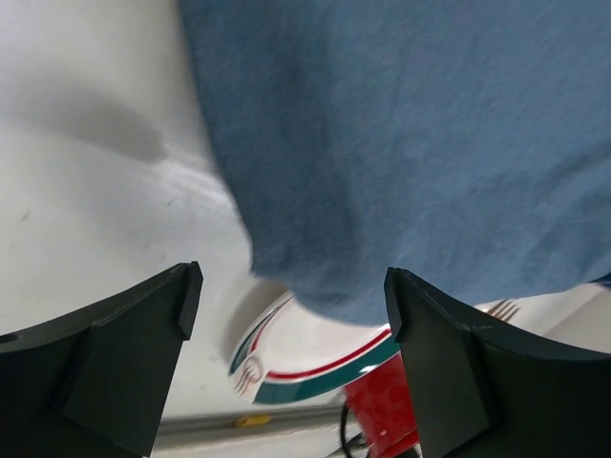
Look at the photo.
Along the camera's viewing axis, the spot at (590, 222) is 36 cm out.
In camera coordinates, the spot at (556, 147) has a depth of 27 cm.
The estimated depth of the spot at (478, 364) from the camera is 7 cm.
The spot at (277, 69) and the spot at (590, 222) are 36 cm apart.
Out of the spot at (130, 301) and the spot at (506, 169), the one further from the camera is the spot at (506, 169).
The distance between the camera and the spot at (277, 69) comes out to 15 cm.
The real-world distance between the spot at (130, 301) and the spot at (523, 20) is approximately 22 cm.
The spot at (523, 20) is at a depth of 18 cm.
